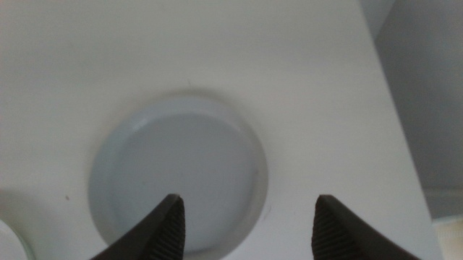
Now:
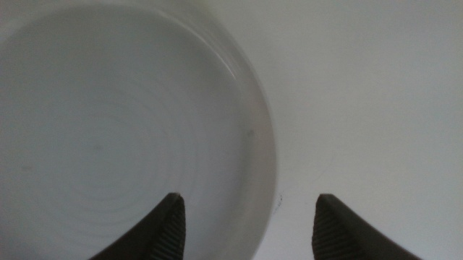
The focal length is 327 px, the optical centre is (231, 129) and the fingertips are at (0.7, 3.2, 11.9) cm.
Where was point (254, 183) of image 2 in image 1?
[256, 198]
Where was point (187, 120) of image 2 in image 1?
[226, 165]
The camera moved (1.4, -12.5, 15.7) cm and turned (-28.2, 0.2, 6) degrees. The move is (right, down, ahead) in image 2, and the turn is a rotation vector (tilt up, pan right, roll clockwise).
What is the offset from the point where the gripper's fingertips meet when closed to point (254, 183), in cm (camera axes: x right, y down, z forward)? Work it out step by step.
In image 1: (256, 198)
Lens distortion: small
Without the rotation = (256, 198) rotated by (28.2, -0.2, -6) degrees = (254, 31)
Disparity in y = 31 - 183 = -152 px
Pixels from centre = 31 - 129 = -98 px
Depth = (focal length * move down - pixels from centre * move ahead) / disparity = (327 * (-12.5) - (-98) * 15.7) / (-152) = (-4087.5 - (-1538.6)) / (-152) = -2548.9 / (-152) = 16.8 cm
Right of the camera = (x - centre x) * depth / focal length = (254 - 231) * 16.8 / 327 = 1.2 cm
Down from the camera = (y - centre y) * depth / focal length = (183 - 129) * 16.8 / 327 = 2.8 cm
From the fingertips = (right, down, depth) - fingertips = (1.2, 2.8, 16.8) - (0.7, 3.2, 11.9) = (0.5, -0.4, 4.9) cm
Between the fingers? no
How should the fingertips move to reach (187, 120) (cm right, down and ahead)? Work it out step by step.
In image 1: (226, 165)
Lens distortion: small
Without the rotation = (226, 165) rotated by (28.2, -0.2, -6) degrees = (220, -2)
Disparity in y = -2 - 120 = -122 px
Pixels from centre = -2 - 129 = -131 px
Depth = (focal length * move down - pixels from centre * move ahead) / disparity = (327 * (-12.5) - (-131) * 15.7) / (-122) = (-4087.5 - (-2056.7)) / (-122) = -2030.8 / (-122) = 16.6 cm
Right of the camera = (x - centre x) * depth / focal length = (187 - 231) * 16.6 / 327 = -2.2 cm
Down from the camera = (y - centre y) * depth / focal length = (120 - 129) * 16.6 / 327 = -0.5 cm
From the fingertips = (right, down, depth) - fingertips = (-2.2, -0.5, 16.6) - (0.7, 3.2, 11.9) = (-2.9, -3.7, 4.7) cm
Between the fingers? no
